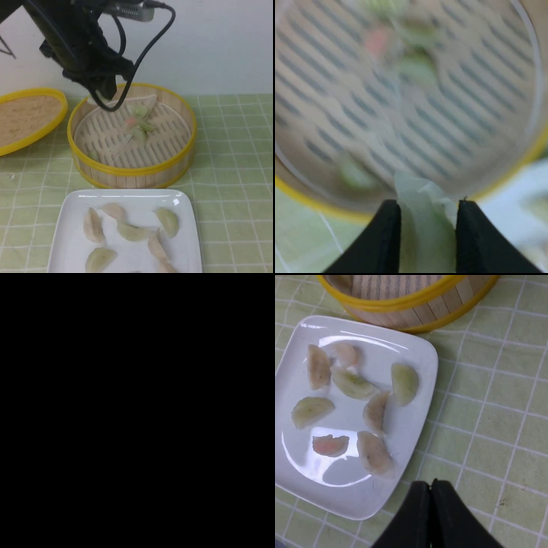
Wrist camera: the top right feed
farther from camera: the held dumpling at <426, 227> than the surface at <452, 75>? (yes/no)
no
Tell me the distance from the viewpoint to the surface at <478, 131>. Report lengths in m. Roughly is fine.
It's about 0.29m away.
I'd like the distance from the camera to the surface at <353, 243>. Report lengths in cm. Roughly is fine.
Maybe 9cm.
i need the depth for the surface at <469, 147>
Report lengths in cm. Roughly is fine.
Around 29cm.
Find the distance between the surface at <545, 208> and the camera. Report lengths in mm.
I'd estimate 305mm.
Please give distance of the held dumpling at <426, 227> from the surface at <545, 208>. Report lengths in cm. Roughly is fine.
Around 22cm, point to point.
